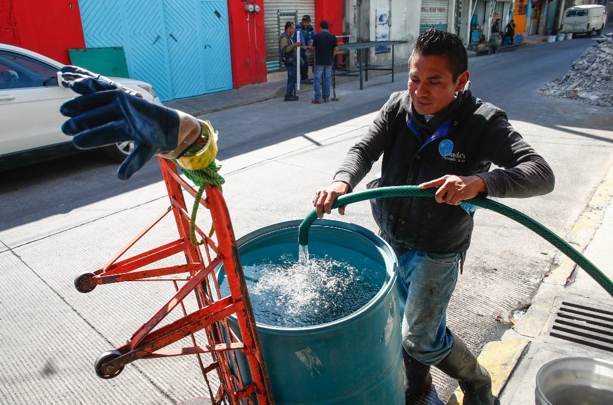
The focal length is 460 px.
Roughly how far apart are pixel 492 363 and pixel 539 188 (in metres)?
1.31

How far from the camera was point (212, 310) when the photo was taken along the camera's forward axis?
136cm

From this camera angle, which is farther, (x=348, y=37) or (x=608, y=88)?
(x=348, y=37)

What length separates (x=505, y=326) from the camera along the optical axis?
9.74 ft

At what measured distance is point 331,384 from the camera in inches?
59.6

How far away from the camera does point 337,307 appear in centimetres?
176

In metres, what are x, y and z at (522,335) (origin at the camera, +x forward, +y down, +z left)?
(2.81, 0.82, -1.34)

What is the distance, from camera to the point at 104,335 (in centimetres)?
300

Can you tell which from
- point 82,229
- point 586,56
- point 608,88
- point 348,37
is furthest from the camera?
point 348,37

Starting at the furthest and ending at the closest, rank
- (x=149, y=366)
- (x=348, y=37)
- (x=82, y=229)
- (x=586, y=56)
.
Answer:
(x=348, y=37) > (x=586, y=56) > (x=82, y=229) > (x=149, y=366)

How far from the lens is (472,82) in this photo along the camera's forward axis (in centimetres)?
1262

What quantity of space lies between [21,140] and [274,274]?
17.5 feet

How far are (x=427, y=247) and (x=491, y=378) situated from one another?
3.35ft

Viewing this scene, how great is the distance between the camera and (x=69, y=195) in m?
5.52

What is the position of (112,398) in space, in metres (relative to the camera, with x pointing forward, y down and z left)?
(2.50, 1.08, 1.06)

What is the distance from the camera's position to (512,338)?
9.18 ft

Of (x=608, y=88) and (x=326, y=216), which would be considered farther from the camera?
(x=608, y=88)

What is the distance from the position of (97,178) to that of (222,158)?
1.69m

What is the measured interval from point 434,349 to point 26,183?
5.96m

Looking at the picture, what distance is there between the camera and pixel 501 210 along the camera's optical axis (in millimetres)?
1600

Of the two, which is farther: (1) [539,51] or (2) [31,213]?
(1) [539,51]

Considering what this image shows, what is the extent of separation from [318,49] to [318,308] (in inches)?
381

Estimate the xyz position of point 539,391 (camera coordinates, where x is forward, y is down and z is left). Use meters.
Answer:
(1.69, 0.70, -0.86)
